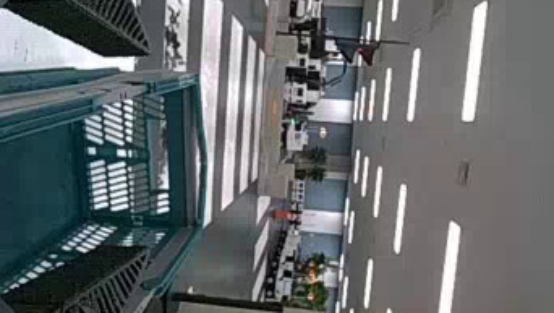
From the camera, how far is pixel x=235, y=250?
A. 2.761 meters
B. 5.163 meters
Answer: B
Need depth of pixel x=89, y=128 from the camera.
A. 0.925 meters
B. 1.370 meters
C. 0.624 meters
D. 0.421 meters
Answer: D
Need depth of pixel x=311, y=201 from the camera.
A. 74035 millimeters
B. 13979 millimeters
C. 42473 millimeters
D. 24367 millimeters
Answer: B
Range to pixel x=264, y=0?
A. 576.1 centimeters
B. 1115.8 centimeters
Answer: A
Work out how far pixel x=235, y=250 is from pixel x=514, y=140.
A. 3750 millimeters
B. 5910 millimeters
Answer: A
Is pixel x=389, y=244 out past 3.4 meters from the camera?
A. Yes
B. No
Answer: A
